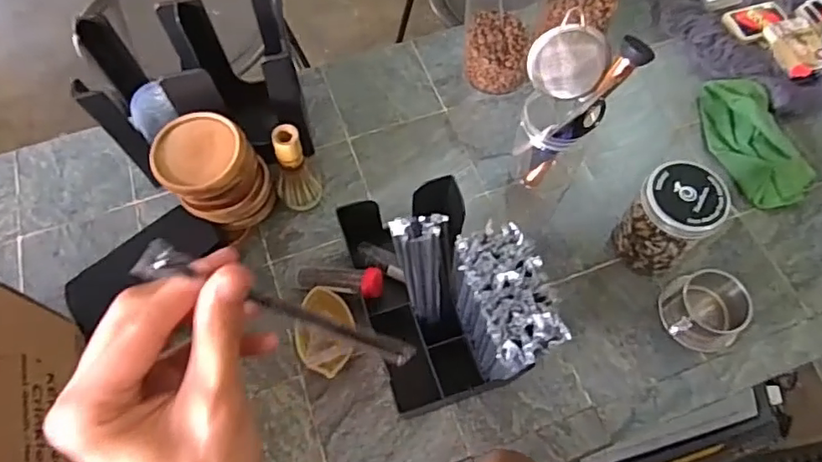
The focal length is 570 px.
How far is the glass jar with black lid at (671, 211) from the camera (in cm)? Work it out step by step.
Endpoints: (711, 170), (631, 269)
Actual span ≈ 15.0 cm
Span in pixels = √((711 − 631)² + (269 − 170)²) = 127 px
Depth = focal length × actual span / span in pixels = 570 × 15.0 / 127 = 67.3 cm
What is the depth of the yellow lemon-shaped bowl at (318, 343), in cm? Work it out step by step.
Endpoints: (325, 287), (325, 378)
Actual span ≈ 10.5 cm
Span in pixels = 378 − 287 = 91 px
Depth = focal length × actual span / span in pixels = 570 × 10.5 / 91 = 65.8 cm
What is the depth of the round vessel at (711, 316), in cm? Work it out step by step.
Endpoints: (657, 311), (753, 311)
Actual span ≈ 11.1 cm
Span in pixels = 753 − 657 = 96 px
Depth = focal length × actual span / span in pixels = 570 × 11.1 / 96 = 65.9 cm
